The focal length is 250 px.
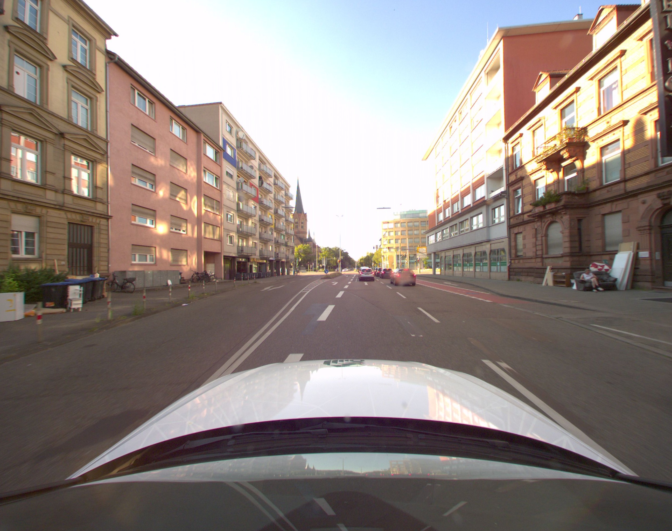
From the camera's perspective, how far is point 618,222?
13543 millimetres

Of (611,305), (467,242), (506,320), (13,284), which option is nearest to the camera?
(506,320)

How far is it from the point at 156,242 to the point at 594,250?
99.1ft

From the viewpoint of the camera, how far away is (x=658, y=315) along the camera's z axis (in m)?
7.13

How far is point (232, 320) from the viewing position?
7747mm

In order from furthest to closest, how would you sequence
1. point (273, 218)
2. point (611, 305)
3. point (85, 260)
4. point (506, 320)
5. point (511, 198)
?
point (273, 218) → point (511, 198) → point (85, 260) → point (611, 305) → point (506, 320)

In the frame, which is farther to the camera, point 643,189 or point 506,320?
point 643,189

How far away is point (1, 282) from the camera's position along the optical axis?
994cm

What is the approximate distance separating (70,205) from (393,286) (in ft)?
66.6

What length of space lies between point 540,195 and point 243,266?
1457 inches

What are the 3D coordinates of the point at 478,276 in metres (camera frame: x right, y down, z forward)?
(15.90, 1.38, 28.95)

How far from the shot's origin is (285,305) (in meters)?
10.2

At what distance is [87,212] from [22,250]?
350cm

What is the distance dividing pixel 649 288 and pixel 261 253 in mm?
39990

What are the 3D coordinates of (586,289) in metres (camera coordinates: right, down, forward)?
(12.77, 1.28, 13.04)

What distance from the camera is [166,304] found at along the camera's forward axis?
1118 cm

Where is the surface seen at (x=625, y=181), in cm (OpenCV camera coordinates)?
(1467, -419, 1293)

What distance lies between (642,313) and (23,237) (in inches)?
983

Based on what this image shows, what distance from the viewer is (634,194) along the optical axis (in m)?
12.5

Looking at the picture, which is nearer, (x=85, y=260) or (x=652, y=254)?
(x=652, y=254)

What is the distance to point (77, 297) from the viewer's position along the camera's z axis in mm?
10154

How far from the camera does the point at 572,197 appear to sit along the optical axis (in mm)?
15100

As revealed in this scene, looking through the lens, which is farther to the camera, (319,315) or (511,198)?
(511,198)
